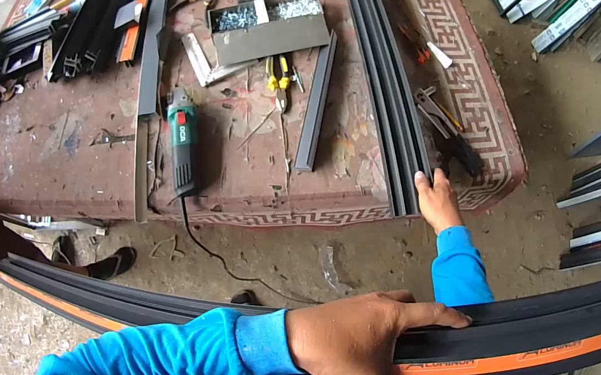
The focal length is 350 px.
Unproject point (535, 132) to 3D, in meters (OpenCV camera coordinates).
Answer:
(1.287, -0.259, 1.550)

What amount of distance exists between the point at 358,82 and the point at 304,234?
799 mm

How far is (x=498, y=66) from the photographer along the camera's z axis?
69.84 inches

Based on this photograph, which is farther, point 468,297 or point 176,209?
point 176,209

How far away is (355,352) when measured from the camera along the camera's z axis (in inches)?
9.56

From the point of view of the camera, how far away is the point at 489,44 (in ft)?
5.833

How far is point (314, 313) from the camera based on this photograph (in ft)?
0.874

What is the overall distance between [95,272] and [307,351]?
1.403 metres

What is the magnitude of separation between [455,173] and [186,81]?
71.1 cm

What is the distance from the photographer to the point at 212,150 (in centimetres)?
77.1

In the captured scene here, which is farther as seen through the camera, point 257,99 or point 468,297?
point 257,99

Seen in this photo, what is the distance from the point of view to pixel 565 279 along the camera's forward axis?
1320 mm

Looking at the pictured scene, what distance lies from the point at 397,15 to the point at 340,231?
90.9cm

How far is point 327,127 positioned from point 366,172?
13.8 cm

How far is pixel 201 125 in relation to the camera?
79.2 centimetres

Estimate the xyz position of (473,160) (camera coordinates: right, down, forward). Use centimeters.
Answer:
(41.3, -5.6, 75.2)

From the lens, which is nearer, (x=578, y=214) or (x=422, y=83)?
(x=422, y=83)

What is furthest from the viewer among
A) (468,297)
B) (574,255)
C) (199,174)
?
(574,255)

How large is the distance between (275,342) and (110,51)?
3.127ft

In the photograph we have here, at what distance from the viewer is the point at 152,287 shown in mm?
1414

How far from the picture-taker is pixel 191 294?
4.580 ft

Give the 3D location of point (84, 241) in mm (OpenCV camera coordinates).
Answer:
(-1074, 301, 1469)

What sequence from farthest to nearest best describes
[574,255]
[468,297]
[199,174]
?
[574,255]
[199,174]
[468,297]
